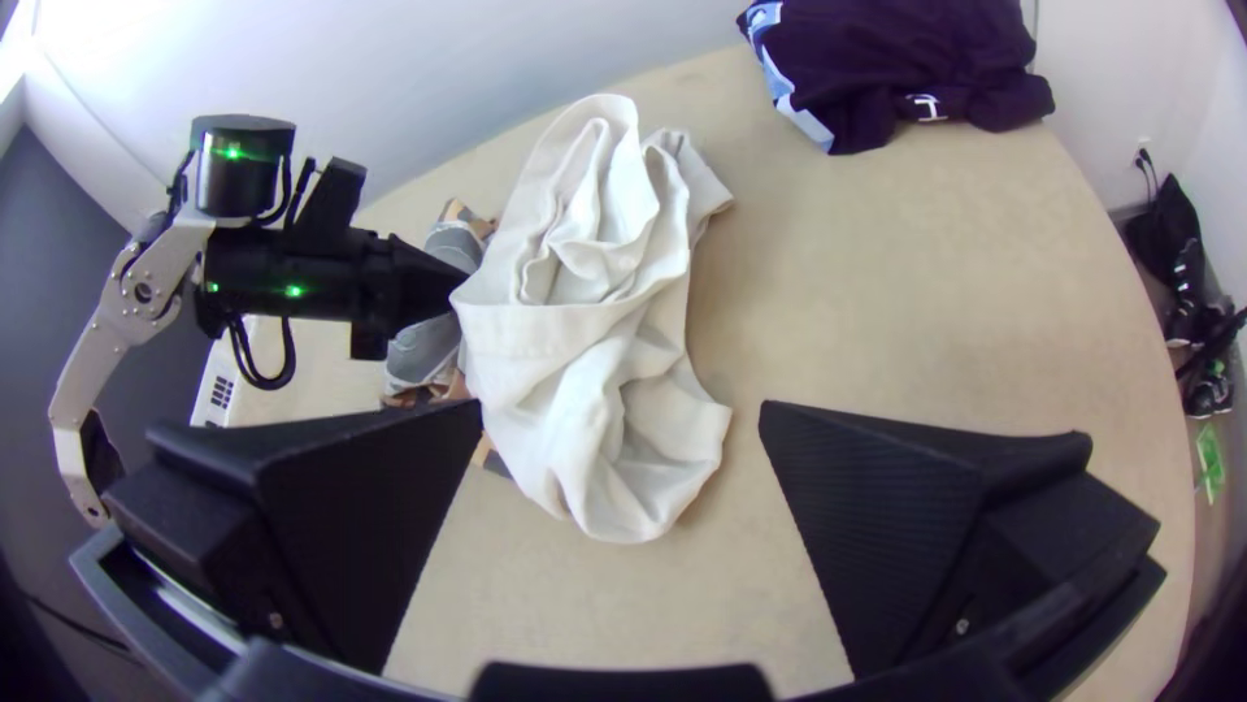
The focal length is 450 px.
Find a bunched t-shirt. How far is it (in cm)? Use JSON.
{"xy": [585, 324], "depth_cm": 22.5}
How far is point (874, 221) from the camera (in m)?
0.26
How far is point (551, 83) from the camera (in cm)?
60.3
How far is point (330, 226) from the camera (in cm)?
22.1
